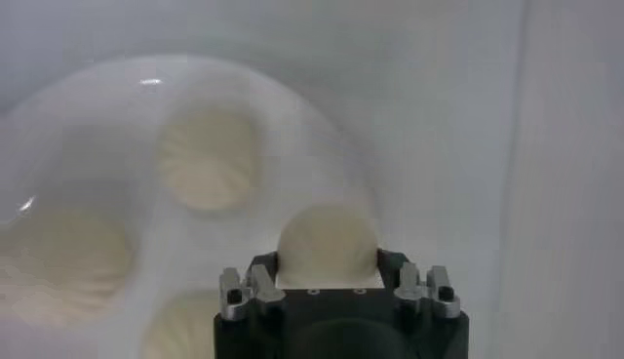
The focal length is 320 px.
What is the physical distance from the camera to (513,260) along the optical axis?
0.38 meters

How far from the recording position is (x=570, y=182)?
408 millimetres

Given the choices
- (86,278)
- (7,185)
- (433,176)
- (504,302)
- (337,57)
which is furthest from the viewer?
(504,302)

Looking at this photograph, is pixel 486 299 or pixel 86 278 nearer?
pixel 86 278

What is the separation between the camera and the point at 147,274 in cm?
26.0

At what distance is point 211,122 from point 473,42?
0.996 ft

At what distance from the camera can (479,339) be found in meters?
0.38

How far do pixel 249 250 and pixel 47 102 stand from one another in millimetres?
182

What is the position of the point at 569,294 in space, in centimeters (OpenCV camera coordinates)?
(33.2, 14.1, 41.3)

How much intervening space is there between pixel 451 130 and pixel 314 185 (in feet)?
0.58

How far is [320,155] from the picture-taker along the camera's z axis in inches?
11.27

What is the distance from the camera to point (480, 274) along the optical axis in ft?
1.24

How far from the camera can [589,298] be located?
42.5cm

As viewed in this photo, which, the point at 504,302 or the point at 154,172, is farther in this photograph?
the point at 504,302

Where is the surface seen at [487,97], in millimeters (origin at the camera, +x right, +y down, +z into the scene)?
(200, -102, 370)

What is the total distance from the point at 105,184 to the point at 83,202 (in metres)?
0.02

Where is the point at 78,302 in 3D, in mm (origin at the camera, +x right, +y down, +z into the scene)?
(-181, 90, 244)

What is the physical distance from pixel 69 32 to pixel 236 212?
0.613 feet

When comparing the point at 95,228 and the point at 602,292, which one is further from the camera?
the point at 602,292

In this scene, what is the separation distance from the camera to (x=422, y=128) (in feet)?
1.13

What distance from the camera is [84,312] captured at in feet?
0.81

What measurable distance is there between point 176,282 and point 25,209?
0.389 ft

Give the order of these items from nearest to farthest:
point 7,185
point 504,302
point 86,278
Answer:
1. point 7,185
2. point 86,278
3. point 504,302
